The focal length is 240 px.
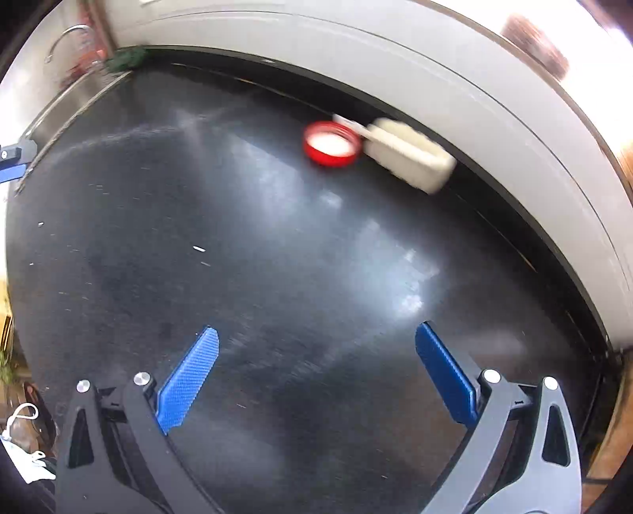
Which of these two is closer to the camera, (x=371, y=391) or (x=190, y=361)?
(x=190, y=361)

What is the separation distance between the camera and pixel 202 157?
0.225m

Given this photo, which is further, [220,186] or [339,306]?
[220,186]

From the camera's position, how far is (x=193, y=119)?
0.805 ft

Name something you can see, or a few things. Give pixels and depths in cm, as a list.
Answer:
- dark worktop [277, 285]: 18.9 cm

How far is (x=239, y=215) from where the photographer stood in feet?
0.675

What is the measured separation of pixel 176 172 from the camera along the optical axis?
0.707 feet

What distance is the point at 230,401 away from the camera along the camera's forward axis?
153 mm

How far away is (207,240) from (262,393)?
134 mm

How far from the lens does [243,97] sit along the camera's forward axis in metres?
0.269

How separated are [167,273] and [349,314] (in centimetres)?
15.7

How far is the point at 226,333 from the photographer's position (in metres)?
0.171

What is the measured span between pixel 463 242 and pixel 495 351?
0.397ft

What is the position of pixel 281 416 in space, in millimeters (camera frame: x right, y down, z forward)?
(-28, 119, 154)

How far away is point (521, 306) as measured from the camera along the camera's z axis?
0.681 ft

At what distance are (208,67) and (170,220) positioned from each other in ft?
1.079

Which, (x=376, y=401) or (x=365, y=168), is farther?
(x=365, y=168)

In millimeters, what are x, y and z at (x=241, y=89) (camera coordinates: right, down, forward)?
(-110, -246, 276)
